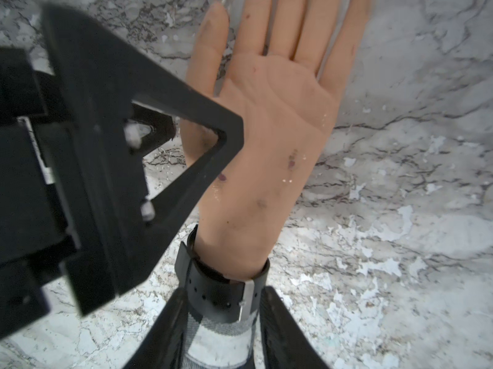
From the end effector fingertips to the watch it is three centimetres.
